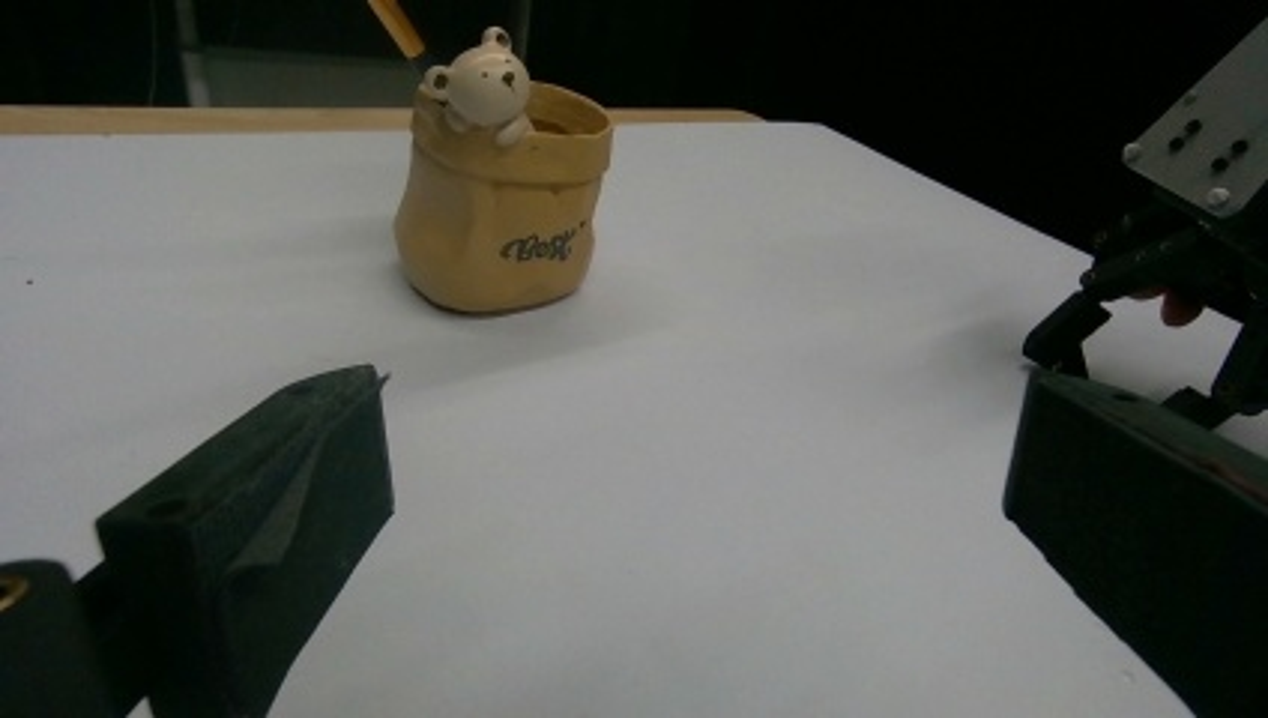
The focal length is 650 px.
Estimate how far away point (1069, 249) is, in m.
0.526
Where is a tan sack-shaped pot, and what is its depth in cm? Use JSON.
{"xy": [494, 216], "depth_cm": 24.1}
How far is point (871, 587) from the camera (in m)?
0.199
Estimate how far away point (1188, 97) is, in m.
0.260
